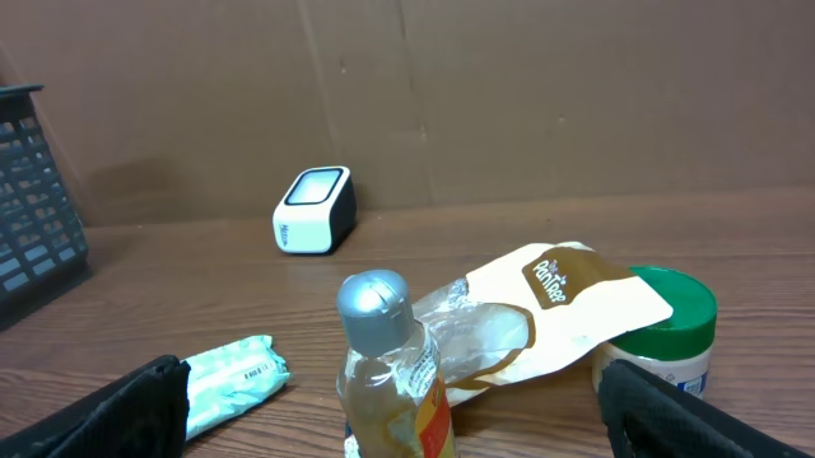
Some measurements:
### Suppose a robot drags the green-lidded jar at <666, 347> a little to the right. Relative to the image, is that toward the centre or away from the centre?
away from the centre

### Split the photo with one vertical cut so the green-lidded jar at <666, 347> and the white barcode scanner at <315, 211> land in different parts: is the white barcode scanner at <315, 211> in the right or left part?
left

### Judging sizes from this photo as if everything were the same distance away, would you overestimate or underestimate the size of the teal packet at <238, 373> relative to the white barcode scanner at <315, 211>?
overestimate

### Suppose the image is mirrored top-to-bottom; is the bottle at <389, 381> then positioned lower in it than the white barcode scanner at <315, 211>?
no

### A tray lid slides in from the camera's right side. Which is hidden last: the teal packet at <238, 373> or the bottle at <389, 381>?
the teal packet

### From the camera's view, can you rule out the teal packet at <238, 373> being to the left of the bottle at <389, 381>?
no

